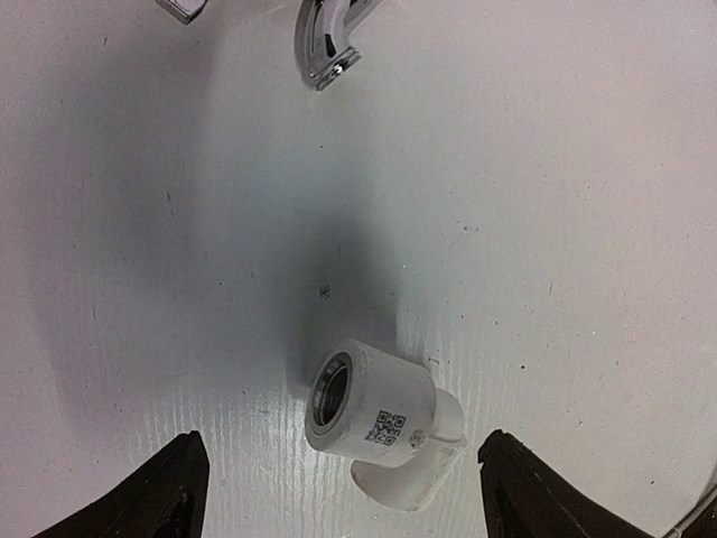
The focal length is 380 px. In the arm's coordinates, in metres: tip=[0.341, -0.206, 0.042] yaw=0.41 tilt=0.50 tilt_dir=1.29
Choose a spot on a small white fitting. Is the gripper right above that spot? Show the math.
Small white fitting: pixel (376, 409)
Going straight down, the gripper lands at: (339, 439)
Offset right in the image ~ 0.010 m
Offset up in the image ~ 0.010 m
Image right, in the arm's axes = (cos(yaw), sin(yaw)) = (cos(0.41), sin(0.41)) = (0.917, 0.399)
Image up, in the arm's axes = (-sin(yaw), cos(yaw)) = (-0.399, 0.917)
Move = offset right * image right + offset up * image up = 0.010 * (0.917, 0.399) + 0.010 * (-0.399, 0.917) = (0.005, 0.013) m
Goal = tip + move = (0.341, -0.206) + (0.005, 0.013) = (0.346, -0.193) m
Length of the move = sqrt(0.005**2 + 0.013**2) = 0.014 m
Lined up (within 0.02 m)? 0.014 < 0.02, so yes
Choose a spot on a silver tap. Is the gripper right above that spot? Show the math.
Silver tap: pixel (327, 21)
Going straight down, the gripper lands at: (339, 439)
Offset right in the image ~ 0.001 m
Offset up in the image ~ 0.130 m
Image right, in the arm's axes = (cos(yaw), sin(yaw)) = (cos(0.41), sin(0.41)) = (0.917, 0.399)
Image up, in the arm's axes = (-sin(yaw), cos(yaw)) = (-0.399, 0.917)
Move = offset right * image right + offset up * image up = 0.001 * (0.917, 0.399) + 0.130 * (-0.399, 0.917) = (-0.051, 0.120) m
Goal = tip + move = (0.341, -0.206) + (-0.051, 0.120) = (0.290, -0.086) m
Length of the move = sqrt((-0.051)**2 + 0.120**2) = 0.130 m
Lined up (within 0.02 m)? 0.130 >= 0.02, so no
